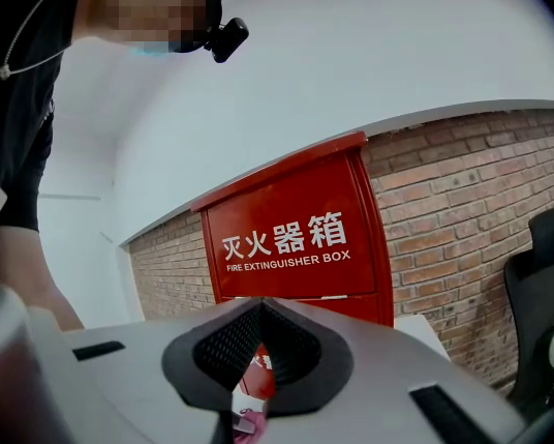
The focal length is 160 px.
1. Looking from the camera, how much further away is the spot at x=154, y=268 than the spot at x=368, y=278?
1.055 m
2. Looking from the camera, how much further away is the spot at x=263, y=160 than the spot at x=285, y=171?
0.331 m
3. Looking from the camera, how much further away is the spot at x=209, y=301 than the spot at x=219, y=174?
0.245 m
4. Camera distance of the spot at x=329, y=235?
0.209 m
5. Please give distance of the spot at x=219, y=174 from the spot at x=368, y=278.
0.664 m
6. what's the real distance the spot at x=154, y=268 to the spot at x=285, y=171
1.673 m
